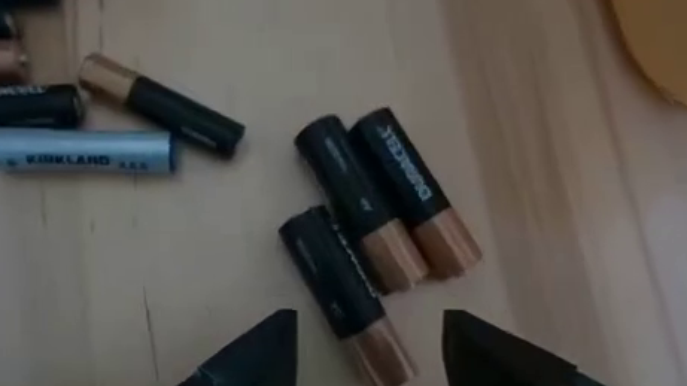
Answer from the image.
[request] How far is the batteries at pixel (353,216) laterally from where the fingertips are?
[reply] 2 millimetres to the left
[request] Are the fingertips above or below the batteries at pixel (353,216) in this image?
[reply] below
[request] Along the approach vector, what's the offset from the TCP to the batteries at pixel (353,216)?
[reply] 20 millimetres
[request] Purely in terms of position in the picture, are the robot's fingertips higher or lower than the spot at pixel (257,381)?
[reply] higher
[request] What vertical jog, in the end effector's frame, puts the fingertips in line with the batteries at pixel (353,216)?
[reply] 20 millimetres up
